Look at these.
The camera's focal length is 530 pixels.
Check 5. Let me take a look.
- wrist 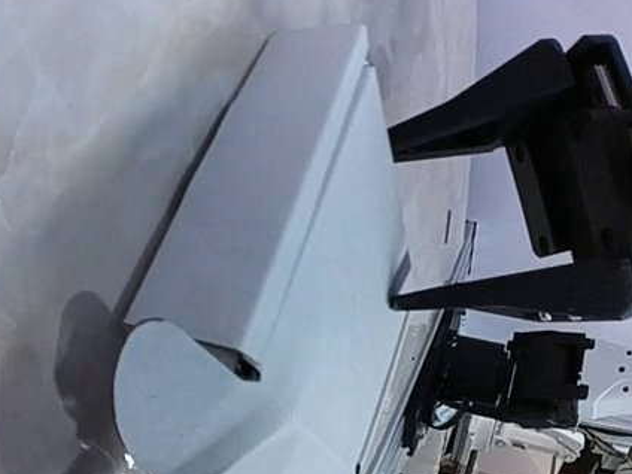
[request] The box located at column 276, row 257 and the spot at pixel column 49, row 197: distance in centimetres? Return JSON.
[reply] {"estimate_cm": 3.9}
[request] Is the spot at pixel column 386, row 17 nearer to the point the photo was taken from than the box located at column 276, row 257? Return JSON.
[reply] {"estimate": false}
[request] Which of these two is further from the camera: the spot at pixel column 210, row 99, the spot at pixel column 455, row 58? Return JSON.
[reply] {"estimate": "spot at pixel column 455, row 58"}
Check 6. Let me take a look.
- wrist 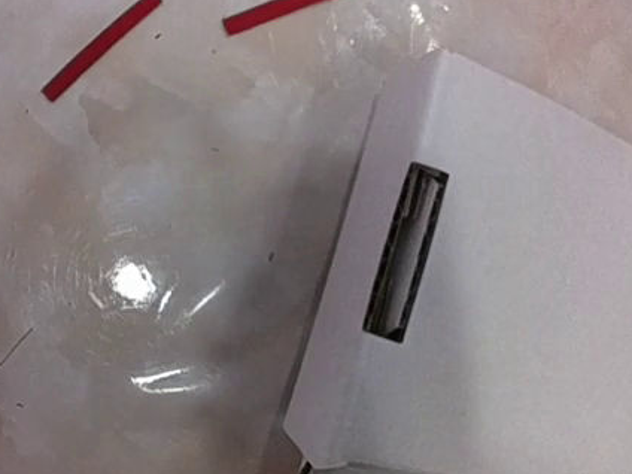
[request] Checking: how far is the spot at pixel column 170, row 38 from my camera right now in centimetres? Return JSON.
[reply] {"estimate_cm": 11.3}
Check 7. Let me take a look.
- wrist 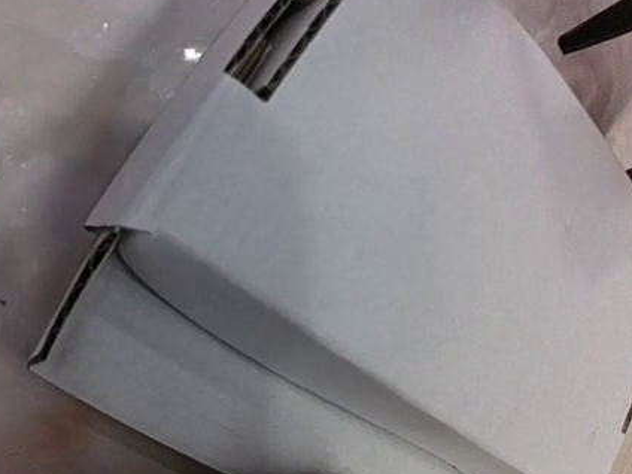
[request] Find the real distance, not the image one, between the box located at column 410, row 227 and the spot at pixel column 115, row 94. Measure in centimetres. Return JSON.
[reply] {"estimate_cm": 5.5}
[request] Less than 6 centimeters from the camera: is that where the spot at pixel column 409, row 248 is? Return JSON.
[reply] {"estimate": false}
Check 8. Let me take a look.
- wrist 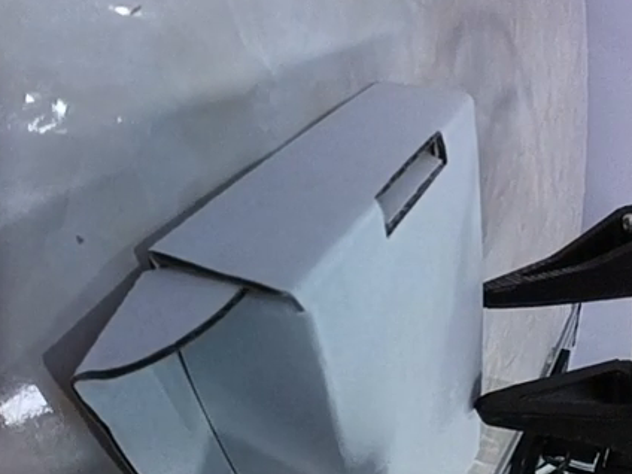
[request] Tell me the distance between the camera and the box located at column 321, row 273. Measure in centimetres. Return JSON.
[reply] {"estimate_cm": 6.9}
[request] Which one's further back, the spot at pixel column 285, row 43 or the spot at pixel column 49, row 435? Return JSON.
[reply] {"estimate": "spot at pixel column 285, row 43"}
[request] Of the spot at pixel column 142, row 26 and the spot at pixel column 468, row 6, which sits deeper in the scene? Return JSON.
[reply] {"estimate": "spot at pixel column 468, row 6"}
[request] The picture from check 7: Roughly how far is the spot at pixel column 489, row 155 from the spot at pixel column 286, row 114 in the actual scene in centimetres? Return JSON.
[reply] {"estimate_cm": 3.9}
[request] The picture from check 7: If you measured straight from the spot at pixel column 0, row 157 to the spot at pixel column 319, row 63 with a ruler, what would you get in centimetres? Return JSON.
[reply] {"estimate_cm": 5.4}
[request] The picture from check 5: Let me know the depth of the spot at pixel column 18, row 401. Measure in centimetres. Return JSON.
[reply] {"estimate_cm": 7.3}
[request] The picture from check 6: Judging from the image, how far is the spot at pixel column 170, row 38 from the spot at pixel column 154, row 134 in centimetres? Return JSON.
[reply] {"estimate_cm": 2.4}
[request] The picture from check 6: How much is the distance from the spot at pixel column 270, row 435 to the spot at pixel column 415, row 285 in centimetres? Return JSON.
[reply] {"estimate_cm": 5.1}
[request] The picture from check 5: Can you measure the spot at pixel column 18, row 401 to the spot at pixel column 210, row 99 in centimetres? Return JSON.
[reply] {"estimate_cm": 7.2}
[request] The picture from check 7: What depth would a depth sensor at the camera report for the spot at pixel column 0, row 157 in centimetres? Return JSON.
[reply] {"estimate_cm": 7.6}
